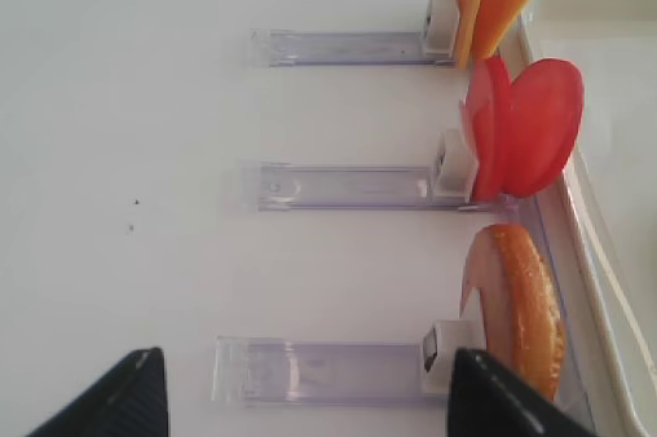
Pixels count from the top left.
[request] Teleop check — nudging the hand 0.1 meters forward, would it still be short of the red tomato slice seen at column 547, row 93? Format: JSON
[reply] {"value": true}
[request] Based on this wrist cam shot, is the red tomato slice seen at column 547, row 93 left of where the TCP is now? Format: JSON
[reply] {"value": false}
